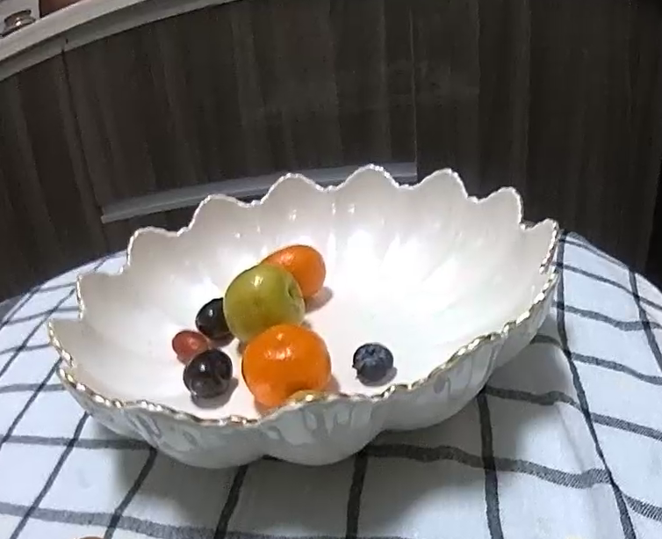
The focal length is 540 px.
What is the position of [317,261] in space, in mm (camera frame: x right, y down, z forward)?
(-9, -5, 355)

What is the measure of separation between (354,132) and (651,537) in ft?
2.573

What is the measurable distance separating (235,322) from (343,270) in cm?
11.1

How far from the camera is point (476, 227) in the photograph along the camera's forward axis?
347 mm

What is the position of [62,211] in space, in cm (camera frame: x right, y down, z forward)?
(-53.1, -14.5, 98.4)

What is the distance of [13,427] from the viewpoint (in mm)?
308

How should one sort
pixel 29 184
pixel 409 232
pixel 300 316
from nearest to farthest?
pixel 300 316 → pixel 409 232 → pixel 29 184

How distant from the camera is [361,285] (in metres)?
0.377

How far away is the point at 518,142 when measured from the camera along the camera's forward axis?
83.6cm

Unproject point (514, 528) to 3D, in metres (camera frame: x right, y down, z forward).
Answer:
(0.070, 0.098, 0.182)

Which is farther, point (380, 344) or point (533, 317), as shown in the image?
point (380, 344)

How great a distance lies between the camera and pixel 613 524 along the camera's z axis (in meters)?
0.164

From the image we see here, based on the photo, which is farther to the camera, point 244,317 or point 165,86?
point 165,86

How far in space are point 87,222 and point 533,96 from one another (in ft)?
2.694

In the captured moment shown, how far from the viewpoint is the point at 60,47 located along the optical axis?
2.750ft

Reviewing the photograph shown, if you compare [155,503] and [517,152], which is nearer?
[155,503]

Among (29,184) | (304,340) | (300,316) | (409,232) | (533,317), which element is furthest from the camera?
(29,184)

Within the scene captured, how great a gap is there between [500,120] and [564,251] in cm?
49.9

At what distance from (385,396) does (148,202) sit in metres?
0.870

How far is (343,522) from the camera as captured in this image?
0.675ft

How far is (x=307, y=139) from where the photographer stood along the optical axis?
2.902 feet

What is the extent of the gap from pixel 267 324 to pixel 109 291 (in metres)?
0.119

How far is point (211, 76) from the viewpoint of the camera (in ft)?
2.792
